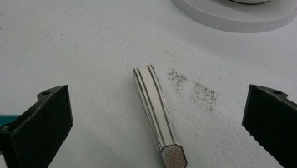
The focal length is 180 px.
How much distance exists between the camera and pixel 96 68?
0.18 metres

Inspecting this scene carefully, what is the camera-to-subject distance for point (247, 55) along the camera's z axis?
0.629 ft

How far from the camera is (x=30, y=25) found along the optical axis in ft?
0.71

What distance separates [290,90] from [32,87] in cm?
23.6

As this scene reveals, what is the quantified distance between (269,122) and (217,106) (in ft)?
0.25

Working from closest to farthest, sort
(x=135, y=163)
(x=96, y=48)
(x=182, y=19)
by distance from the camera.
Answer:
1. (x=135, y=163)
2. (x=96, y=48)
3. (x=182, y=19)

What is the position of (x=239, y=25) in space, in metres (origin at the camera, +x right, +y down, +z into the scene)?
(0.101, -0.065, 0.206)

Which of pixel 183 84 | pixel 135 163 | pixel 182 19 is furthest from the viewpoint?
pixel 182 19

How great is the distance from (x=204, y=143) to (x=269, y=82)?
89mm

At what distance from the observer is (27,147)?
0.06 m

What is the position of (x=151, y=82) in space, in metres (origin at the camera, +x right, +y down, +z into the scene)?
(0.002, -0.002, 0.148)

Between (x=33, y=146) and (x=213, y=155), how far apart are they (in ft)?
0.39

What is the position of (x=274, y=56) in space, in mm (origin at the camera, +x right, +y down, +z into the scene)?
(128, -28, 192)

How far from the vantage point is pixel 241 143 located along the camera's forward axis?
141 mm

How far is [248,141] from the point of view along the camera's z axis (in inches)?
5.57

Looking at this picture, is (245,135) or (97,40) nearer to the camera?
(245,135)

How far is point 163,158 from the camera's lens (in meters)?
0.12

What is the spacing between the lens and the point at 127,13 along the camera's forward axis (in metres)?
0.23

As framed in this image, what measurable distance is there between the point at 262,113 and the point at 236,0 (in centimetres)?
18.1

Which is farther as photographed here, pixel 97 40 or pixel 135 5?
pixel 135 5

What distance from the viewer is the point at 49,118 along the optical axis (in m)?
0.07

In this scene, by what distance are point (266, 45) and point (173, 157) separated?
0.16m
